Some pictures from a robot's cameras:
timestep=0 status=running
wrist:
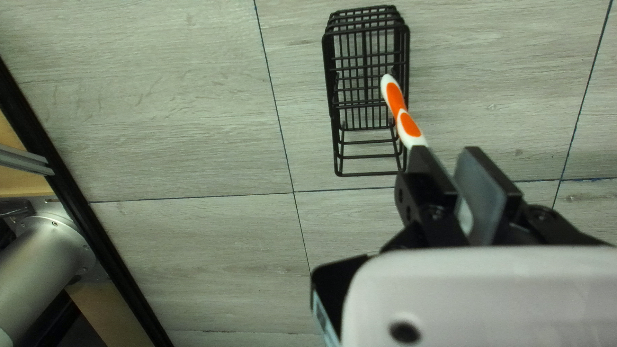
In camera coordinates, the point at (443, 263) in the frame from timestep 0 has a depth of 78mm.
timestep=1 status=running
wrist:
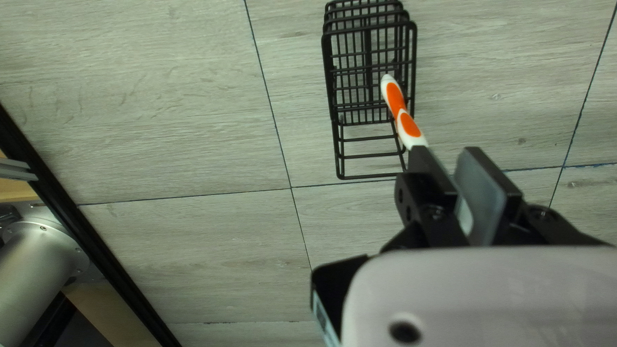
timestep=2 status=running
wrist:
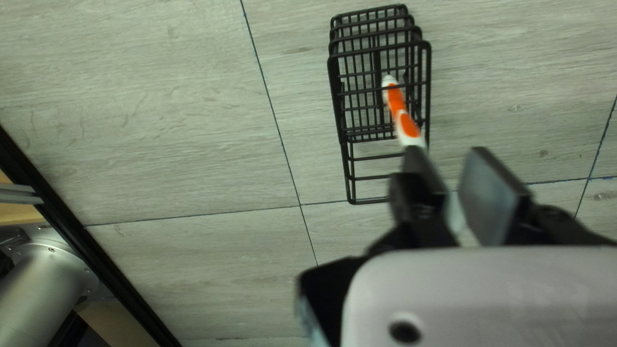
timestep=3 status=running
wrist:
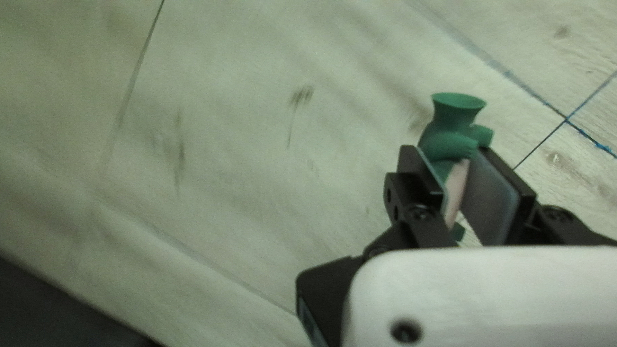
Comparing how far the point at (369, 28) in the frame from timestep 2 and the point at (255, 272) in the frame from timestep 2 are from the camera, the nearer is the point at (369, 28) in the frame from timestep 2.
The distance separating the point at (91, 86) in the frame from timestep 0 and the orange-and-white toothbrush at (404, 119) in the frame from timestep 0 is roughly 370mm.
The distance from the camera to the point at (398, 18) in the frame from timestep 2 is 270mm.
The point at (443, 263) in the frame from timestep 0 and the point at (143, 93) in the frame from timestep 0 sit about 400mm from each other.
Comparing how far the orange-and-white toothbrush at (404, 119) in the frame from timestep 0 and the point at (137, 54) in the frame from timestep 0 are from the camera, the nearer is the orange-and-white toothbrush at (404, 119) in the frame from timestep 0.
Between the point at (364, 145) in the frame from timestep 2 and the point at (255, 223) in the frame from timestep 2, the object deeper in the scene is the point at (255, 223) in the frame from timestep 2.
